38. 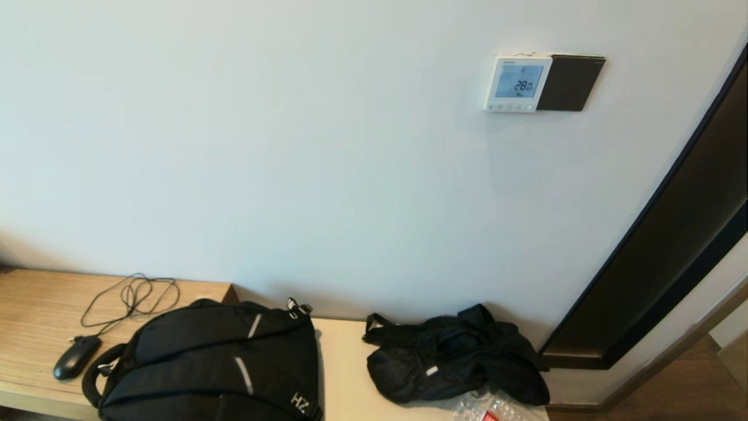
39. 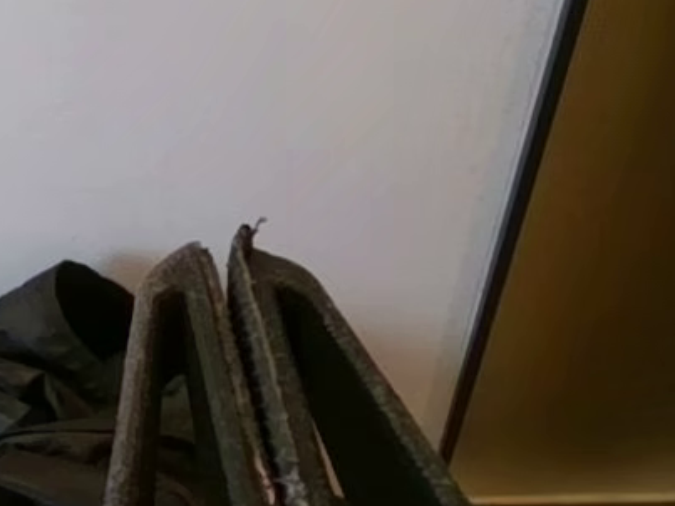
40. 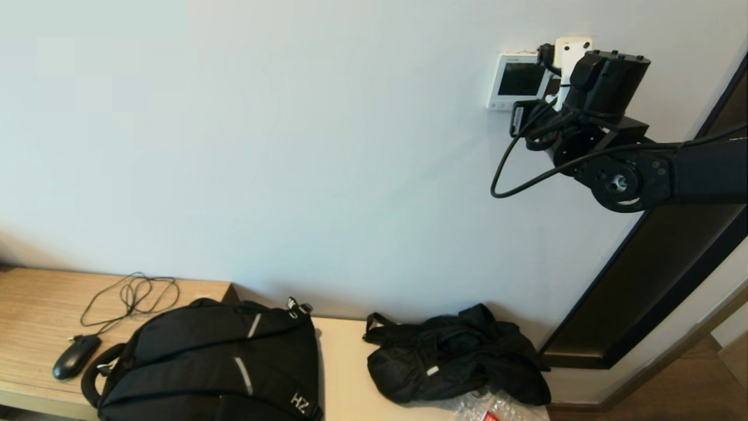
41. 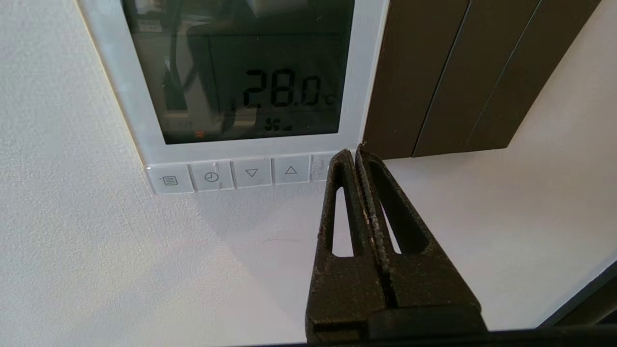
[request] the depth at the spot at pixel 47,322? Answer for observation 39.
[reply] About 657 millimeters.
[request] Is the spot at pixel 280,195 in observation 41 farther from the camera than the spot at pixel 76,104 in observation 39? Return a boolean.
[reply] False
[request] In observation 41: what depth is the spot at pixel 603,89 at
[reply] About 158 millimeters.
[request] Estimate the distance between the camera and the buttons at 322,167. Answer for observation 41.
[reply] About 130 millimeters.
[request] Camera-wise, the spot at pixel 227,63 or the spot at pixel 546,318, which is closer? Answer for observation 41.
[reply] The spot at pixel 227,63.
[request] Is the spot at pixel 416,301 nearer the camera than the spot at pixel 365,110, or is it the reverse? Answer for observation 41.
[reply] The spot at pixel 416,301.
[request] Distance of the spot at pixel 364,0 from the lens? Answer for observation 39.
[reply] About 615 millimeters.
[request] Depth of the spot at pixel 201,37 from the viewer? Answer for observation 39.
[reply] About 614 millimeters.
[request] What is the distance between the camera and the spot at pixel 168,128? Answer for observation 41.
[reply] About 104 millimeters.
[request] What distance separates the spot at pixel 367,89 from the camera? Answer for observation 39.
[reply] About 657 millimeters.
